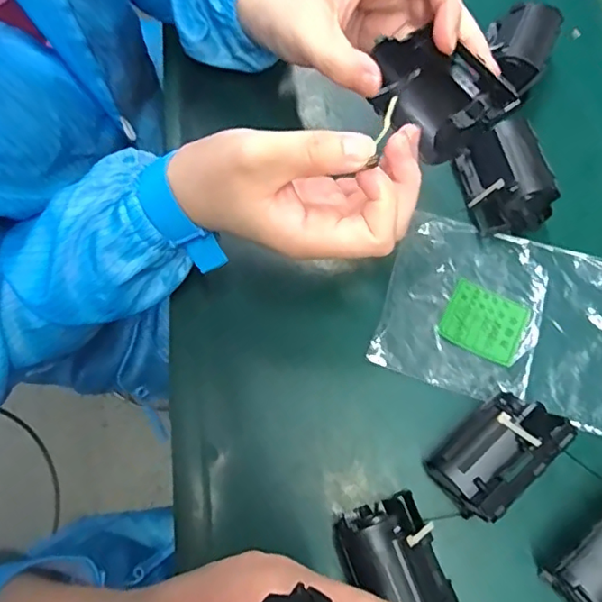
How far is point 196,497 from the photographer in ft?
1.066

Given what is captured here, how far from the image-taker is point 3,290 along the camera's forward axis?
0.331 metres

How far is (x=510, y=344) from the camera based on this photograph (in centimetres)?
36.0

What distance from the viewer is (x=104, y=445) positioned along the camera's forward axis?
3.445 feet

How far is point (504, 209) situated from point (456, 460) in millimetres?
165

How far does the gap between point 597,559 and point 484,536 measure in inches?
2.41

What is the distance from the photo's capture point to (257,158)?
0.261 m

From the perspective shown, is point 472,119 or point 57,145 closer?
point 472,119

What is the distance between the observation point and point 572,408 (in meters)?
0.346

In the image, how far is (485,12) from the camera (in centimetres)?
46.8

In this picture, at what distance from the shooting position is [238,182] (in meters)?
0.271

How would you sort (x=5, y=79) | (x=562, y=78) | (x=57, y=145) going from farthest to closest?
1. (x=562, y=78)
2. (x=57, y=145)
3. (x=5, y=79)

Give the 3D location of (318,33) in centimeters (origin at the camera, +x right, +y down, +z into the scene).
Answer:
(1.0, -14.8, 31.0)

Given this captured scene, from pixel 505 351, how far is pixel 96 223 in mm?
259

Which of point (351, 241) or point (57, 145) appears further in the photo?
point (57, 145)

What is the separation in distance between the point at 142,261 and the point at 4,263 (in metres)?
0.087

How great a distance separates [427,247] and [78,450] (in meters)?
0.894

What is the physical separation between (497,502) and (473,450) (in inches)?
1.13

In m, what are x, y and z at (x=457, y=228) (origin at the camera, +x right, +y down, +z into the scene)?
(0.109, -0.050, 0.389)

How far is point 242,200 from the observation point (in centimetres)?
27.5

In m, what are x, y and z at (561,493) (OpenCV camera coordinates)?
(0.155, 0.114, 0.333)

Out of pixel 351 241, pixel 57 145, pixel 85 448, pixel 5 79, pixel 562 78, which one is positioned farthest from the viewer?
pixel 85 448

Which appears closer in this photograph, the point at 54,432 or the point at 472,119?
the point at 472,119
